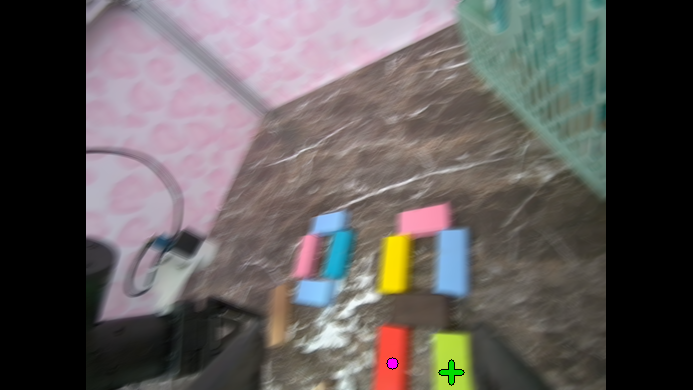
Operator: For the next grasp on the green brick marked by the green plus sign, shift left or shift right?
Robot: Right
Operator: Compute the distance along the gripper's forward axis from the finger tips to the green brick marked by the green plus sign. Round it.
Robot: Approximately 0.06 m
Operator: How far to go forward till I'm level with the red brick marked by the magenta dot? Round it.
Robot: Approximately 0.08 m
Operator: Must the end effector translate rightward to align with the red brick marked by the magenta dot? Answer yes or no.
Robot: Yes
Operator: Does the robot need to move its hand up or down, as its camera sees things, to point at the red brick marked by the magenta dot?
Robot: Down
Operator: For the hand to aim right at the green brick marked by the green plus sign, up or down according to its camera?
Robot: Down
